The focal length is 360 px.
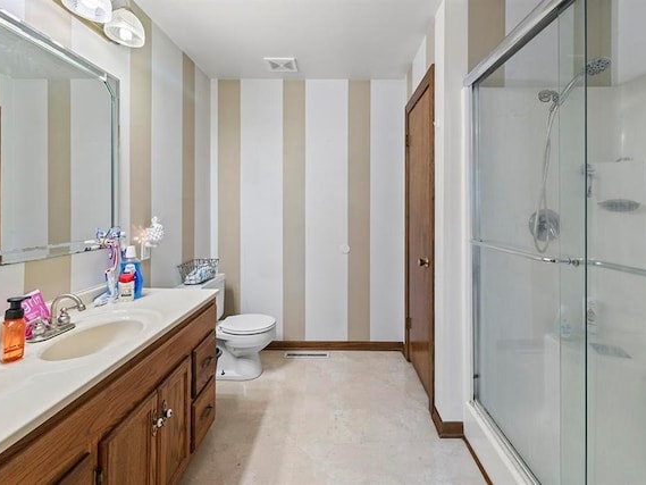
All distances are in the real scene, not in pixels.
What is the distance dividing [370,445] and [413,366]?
101 centimetres

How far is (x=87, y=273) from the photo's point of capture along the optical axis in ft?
5.57

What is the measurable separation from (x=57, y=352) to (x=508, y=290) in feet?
5.95

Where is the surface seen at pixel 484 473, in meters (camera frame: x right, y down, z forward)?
(0.74, 1.06, 1.62)

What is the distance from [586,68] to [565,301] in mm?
867

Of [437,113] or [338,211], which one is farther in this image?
[338,211]

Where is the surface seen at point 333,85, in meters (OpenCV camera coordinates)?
(0.09, -1.37, 3.12)

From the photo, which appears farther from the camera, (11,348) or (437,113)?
(437,113)

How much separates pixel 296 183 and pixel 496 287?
1.94 meters

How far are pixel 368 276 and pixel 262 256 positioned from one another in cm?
96

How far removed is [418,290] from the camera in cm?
258

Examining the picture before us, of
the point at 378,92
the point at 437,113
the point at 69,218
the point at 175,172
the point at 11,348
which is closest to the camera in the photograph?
the point at 11,348

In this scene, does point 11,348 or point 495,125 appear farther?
point 495,125

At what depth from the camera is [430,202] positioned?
84.3 inches

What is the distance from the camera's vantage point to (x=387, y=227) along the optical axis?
3.15 metres

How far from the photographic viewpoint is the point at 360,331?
10.4 feet

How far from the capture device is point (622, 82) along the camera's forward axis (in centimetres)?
129

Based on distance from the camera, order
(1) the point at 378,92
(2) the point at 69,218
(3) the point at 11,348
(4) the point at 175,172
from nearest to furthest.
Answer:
1. (3) the point at 11,348
2. (2) the point at 69,218
3. (4) the point at 175,172
4. (1) the point at 378,92

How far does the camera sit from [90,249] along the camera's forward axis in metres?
1.70

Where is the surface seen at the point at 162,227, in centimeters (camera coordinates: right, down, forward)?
(-103, -10, 234)

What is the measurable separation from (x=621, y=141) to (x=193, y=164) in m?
2.63

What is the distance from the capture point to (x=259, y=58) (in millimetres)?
2719

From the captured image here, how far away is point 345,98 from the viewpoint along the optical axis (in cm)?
312
